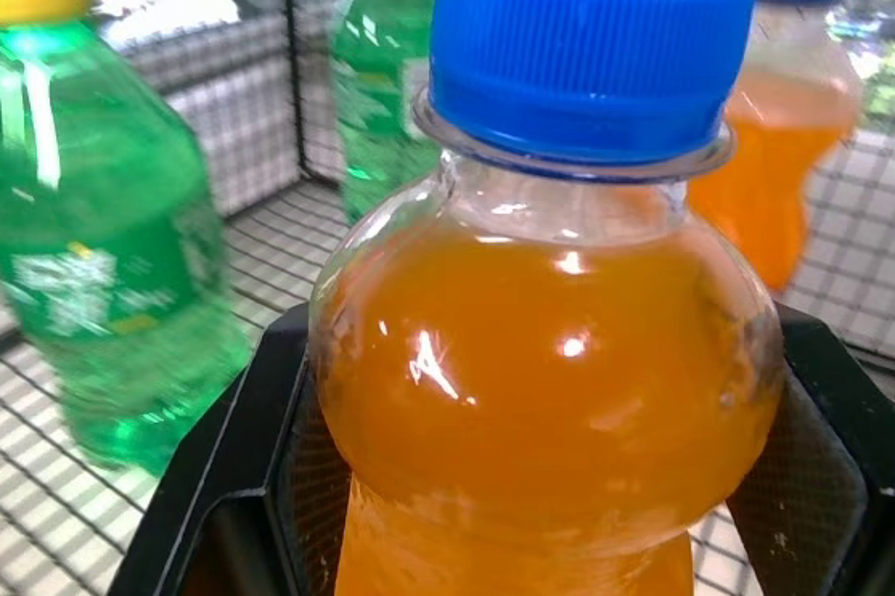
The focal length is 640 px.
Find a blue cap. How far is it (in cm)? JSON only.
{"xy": [543, 85], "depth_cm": 5.6}
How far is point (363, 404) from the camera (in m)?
0.066
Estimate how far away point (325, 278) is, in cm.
7.7
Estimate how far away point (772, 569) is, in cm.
7.2
